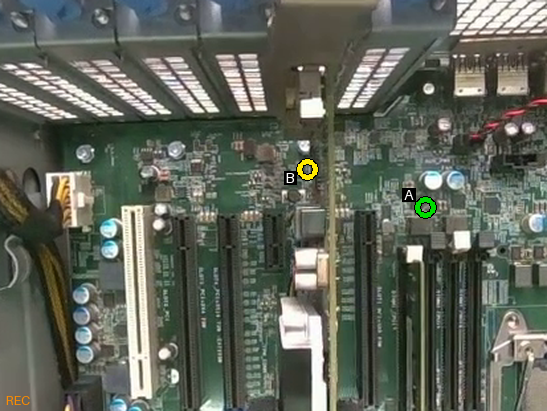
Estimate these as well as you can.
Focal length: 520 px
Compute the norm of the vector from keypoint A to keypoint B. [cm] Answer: 5.6 cm
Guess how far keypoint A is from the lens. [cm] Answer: 23.7 cm
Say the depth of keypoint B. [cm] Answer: 23.9 cm
